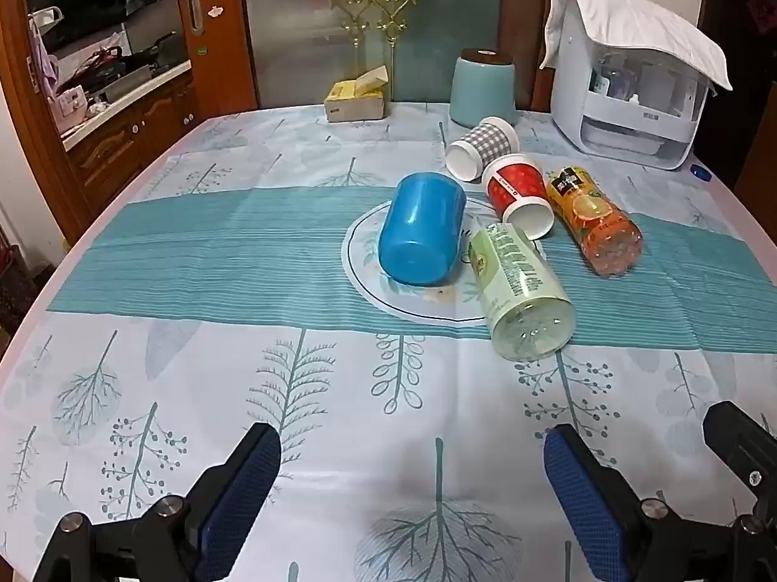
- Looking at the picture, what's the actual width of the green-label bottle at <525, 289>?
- 6.0cm.
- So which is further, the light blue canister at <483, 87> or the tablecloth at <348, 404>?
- The light blue canister.
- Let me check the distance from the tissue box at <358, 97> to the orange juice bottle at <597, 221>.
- 47.0cm.
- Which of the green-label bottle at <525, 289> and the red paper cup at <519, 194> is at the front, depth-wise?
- The green-label bottle.
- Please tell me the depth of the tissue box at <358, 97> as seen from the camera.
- 57.2cm.
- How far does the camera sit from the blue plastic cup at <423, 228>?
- 30.7cm.
